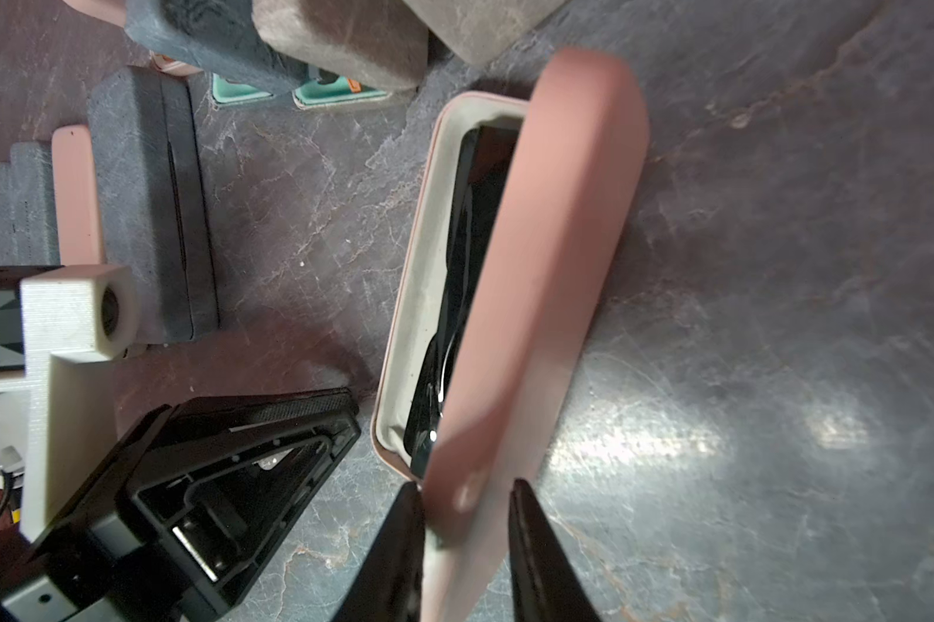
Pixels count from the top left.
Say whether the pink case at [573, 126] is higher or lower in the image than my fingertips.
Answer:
Higher.
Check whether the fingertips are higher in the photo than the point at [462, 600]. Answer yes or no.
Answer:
Yes.
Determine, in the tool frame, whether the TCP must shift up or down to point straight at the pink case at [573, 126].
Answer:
Up.
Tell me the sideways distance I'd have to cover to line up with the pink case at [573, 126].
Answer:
Right: 2 centimetres.
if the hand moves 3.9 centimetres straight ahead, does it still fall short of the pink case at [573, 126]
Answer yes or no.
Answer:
No.
